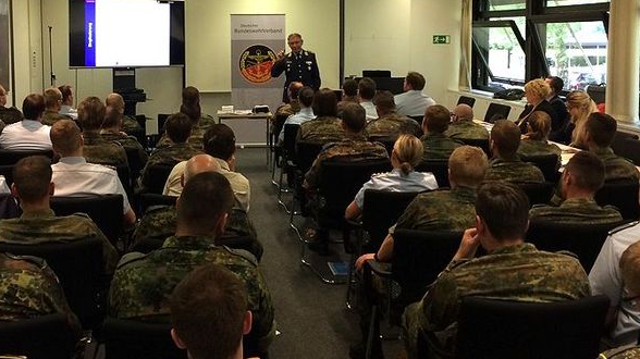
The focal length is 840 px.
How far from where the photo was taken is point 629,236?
3281mm

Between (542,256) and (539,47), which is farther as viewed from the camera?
(539,47)

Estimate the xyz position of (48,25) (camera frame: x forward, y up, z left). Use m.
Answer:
(13.10, 2.46, 4.34)

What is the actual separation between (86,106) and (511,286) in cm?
444

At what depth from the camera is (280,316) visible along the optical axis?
17.0ft

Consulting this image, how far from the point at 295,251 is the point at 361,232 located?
1.51 metres

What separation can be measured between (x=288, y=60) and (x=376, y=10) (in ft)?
9.65

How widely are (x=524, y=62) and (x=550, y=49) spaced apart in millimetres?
717

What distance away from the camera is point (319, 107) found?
757 centimetres

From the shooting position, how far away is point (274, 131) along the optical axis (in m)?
9.90

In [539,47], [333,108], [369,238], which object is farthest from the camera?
[539,47]

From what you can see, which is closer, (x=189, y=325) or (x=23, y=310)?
(x=189, y=325)

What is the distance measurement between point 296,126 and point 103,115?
2.09m

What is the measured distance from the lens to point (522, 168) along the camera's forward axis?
5.14m

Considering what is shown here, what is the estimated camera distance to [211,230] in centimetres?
293

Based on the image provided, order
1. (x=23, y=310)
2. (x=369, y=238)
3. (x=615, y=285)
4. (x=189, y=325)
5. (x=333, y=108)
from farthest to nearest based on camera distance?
(x=333, y=108)
(x=369, y=238)
(x=615, y=285)
(x=23, y=310)
(x=189, y=325)

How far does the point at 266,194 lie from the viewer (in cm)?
898

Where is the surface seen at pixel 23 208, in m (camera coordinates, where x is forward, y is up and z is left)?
(3.48, -0.12, 1.26)

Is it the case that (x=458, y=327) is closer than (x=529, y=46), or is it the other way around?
(x=458, y=327)

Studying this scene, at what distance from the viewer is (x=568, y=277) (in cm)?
282

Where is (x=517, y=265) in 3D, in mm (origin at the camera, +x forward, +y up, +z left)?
(2821, -287, -652)

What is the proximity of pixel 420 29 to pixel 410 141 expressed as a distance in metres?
9.48

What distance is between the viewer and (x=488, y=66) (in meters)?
13.8
